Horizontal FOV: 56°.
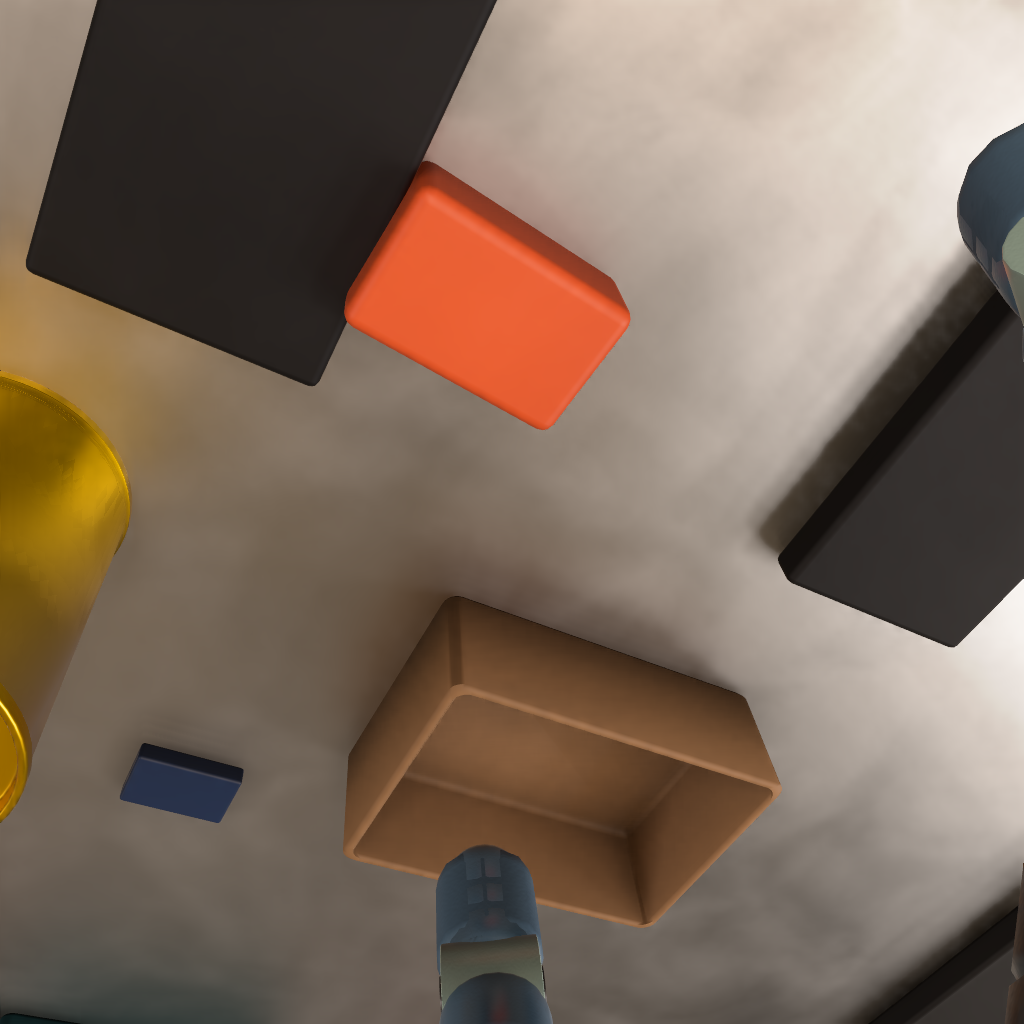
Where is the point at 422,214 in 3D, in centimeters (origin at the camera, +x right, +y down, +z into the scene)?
(-1.6, -5.4, 17.7)

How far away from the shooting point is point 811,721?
298mm

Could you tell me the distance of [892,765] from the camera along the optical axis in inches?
12.36

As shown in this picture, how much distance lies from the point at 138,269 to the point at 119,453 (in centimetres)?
5.2

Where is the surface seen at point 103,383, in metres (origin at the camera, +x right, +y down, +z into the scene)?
(-0.090, -0.028, 0.214)

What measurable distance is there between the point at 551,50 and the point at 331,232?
5.4 centimetres

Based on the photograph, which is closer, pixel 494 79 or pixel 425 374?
pixel 494 79

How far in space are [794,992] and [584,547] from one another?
248 millimetres

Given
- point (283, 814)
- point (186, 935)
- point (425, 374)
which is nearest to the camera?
point (425, 374)

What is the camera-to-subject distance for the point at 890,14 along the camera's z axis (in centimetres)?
18.6

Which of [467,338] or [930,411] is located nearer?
[467,338]

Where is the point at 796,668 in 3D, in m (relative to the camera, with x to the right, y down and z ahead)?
(0.083, 0.046, 0.285)

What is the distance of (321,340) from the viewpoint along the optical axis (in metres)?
0.200

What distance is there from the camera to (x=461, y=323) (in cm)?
19.0

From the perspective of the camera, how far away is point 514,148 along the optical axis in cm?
19.4

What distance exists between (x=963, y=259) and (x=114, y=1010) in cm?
36.6

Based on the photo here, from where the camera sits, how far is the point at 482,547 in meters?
0.249

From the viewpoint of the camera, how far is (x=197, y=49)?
0.168 metres

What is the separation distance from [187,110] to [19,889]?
0.834ft

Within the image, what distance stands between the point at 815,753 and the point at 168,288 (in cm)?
23.4

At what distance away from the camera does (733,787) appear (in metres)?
0.277

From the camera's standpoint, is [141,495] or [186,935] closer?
[141,495]

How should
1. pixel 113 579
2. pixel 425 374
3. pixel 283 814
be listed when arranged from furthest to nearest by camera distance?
pixel 283 814 → pixel 113 579 → pixel 425 374
